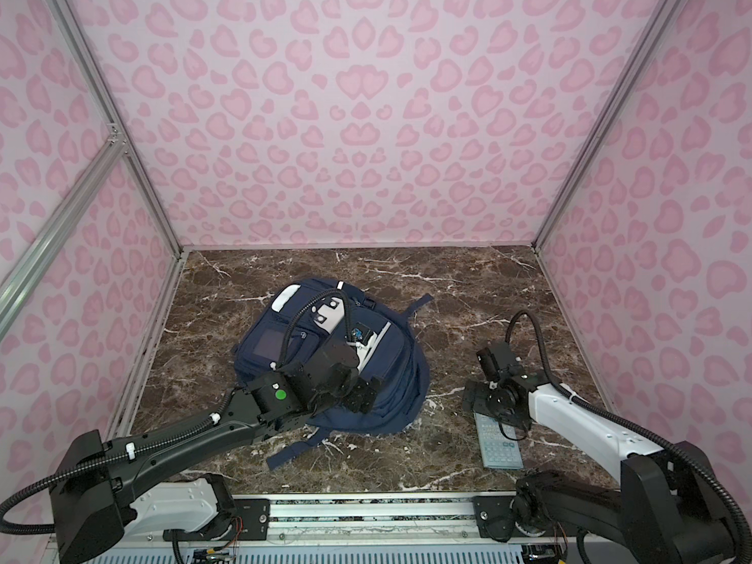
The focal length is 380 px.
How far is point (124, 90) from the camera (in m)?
0.889
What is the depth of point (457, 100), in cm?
92.2
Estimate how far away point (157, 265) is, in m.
1.185
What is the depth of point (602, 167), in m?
0.983
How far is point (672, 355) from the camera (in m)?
0.795
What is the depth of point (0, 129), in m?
0.642
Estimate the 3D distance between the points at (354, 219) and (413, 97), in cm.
39.5
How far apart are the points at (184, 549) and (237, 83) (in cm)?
98.5
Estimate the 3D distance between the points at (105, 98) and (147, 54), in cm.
14.5
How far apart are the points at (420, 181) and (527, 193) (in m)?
0.329
